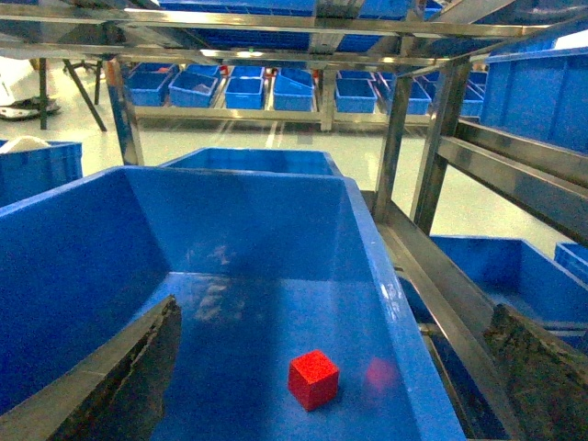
Question: Checking: how far is the point at x=339, y=182 from my camera right now?
1) 150.2 centimetres 2) 253.1 centimetres 3) 52.9 centimetres 4) 89.1 centimetres
Answer: 3

Question: Estimate the real-world distance between the point at x=492, y=91 and the point at x=70, y=190.
1) 27.3 centimetres 2) 91.9 centimetres 3) 50.1 centimetres
Answer: 2

Question: Find the distance between the point at x=126, y=155 and the camera.
1) 583.1 centimetres 2) 171.9 centimetres 3) 93.4 centimetres 4) 316.6 centimetres
Answer: 3

